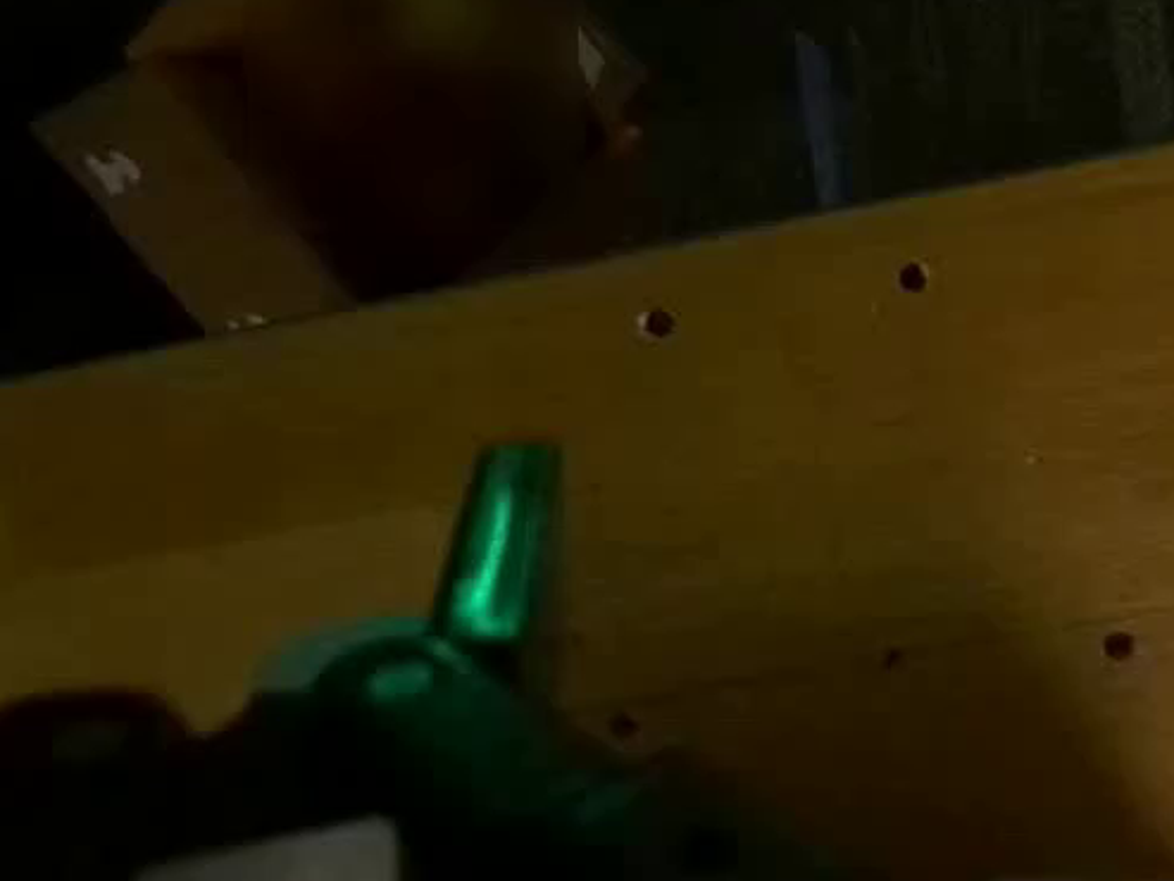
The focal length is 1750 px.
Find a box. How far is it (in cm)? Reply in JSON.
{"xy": [356, 139], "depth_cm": 139.6}
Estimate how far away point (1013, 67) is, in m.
1.489
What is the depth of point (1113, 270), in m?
0.533
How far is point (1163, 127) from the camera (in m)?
1.484
